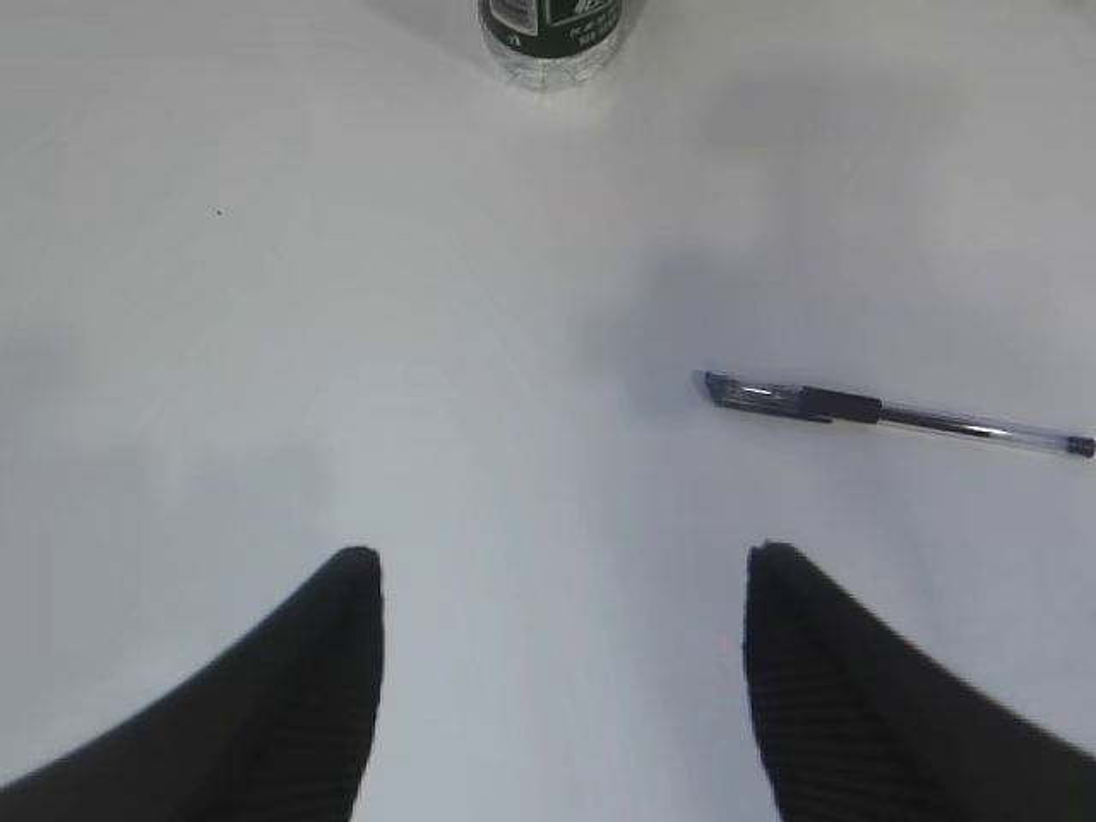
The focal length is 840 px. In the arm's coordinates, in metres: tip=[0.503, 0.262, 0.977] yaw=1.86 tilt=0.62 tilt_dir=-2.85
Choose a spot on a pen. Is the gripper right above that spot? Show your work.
Pen: pixel (809, 403)
Going straight down, the gripper lands at: (553, 602)
Gap right in the image ≈ 0.098 m
Gap up in the image ≈ 0.076 m
Image right, in the arm's axes = (cos(yaw), sin(yaw)) = (cos(1.86), sin(1.86)) = (-0.285, 0.958)
Image up, in the arm's axes = (-sin(yaw), cos(yaw)) = (-0.958, -0.285)
Move = gap right × image right + gap up × image up = 0.098 × (-0.285, 0.958) + 0.076 × (-0.958, -0.285) = (-0.101, 0.072) m
Goal = tip + move = (0.503, 0.262) + (-0.101, 0.072) = (0.402, 0.334) m
Distance to move = √((-0.101)² + 0.072²) = 0.124 m
Lined up (within 0.02 m)? 0.124 ≥ 0.02, so no
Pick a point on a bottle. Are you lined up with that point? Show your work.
Bottle: pixel (550, 43)
Going straight down, the gripper lands at: (553, 602)
Gap right in the image ≈ -0.004 m
Gap up in the image ≈ 0.214 m
Image right, in the arm's axes = (cos(yaw), sin(yaw)) = (cos(1.86), sin(1.86)) = (-0.285, 0.958)
Image up, in the arm's axes = (-sin(yaw), cos(yaw)) = (-0.958, -0.285)
Move = gap right × image right + gap up × image up = -0.004 × (-0.285, 0.958) + 0.214 × (-0.958, -0.285) = (-0.204, -0.065) m
Goal = tip + move = (0.503, 0.262) + (-0.204, -0.065) = (0.299, 0.197) m
Distance to move = √((-0.204)² + (-0.065)²) = 0.214 m
Lined up (within 0.02 m)? 0.214 ≥ 0.02, so no
